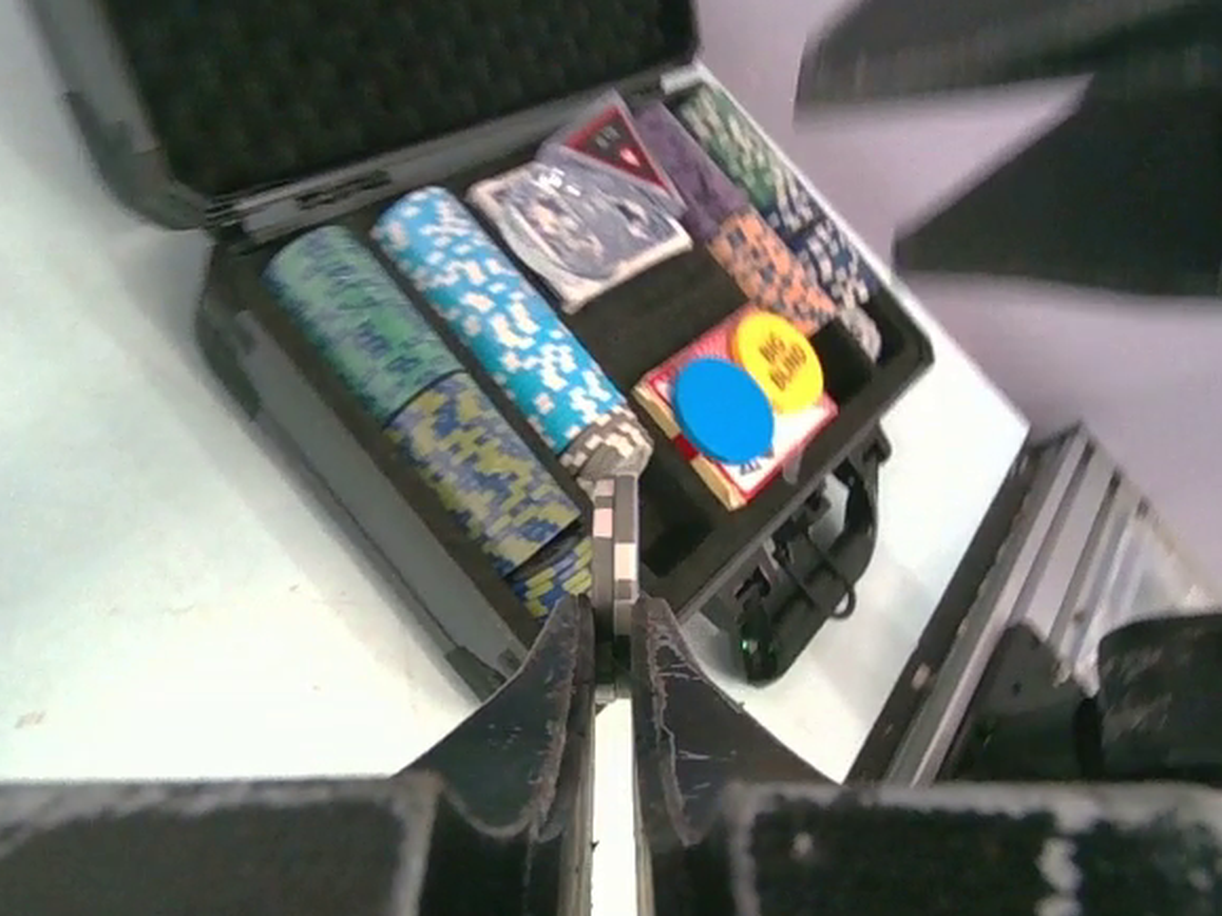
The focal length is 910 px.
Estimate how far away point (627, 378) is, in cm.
38.2
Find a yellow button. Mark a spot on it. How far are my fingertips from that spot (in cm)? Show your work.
Where the fingertips would meet: at (615, 618), depth ≈ 14.9 cm
Yellow button: at (773, 349), depth ≈ 41.5 cm
Forward = object depth - fingertip depth = 41.5 - 14.9 = 26.6 cm
Right of the fingertips ≈ 6.9 cm
Down from the fingertips ≈ -9.1 cm
Total distance = √(forward² + right² + down²) = √(26.6² + 6.9² + (-9.1)²) = 28.9 cm
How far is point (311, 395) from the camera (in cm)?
30.8
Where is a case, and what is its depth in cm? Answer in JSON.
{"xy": [269, 110], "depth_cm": 33.7}
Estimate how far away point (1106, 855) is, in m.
0.033
